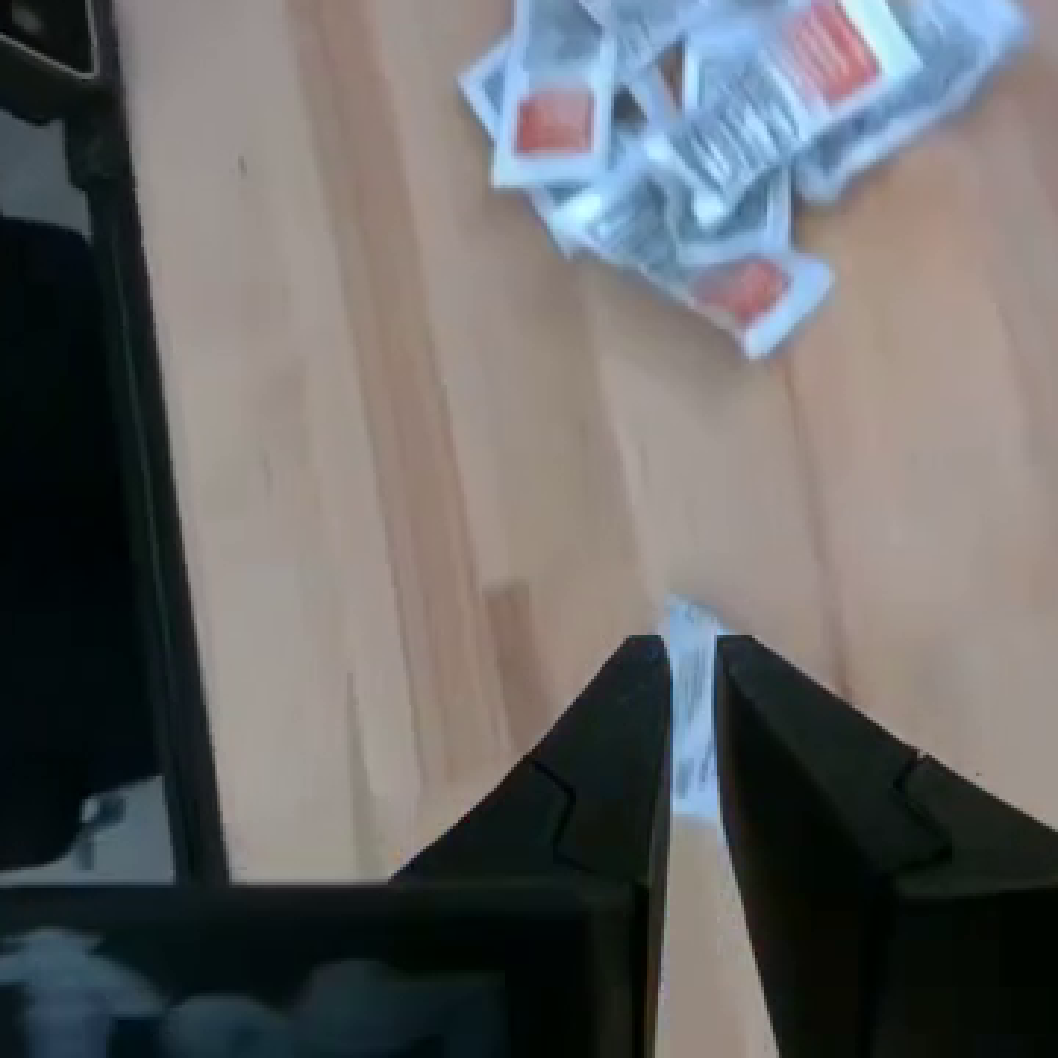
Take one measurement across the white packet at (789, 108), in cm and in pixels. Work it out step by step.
Real size ≈ 2.4 cm
Opposite edges: (750, 57), (813, 139)
Size in pixels = √((813 − 750)² + (139 − 57)²) = 103 px
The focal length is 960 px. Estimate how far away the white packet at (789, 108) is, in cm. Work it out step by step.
Depth = focal length × real size / size in pixels = 960 × 2.4 / 103 = 22.4 cm
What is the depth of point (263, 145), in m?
0.281
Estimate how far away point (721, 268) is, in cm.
21.3
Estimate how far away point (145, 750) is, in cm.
72.6
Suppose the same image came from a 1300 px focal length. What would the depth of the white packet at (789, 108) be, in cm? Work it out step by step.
Depth = focal length × real size / size in pixels = 1300 × 2.4 / 103 = 30.3 cm
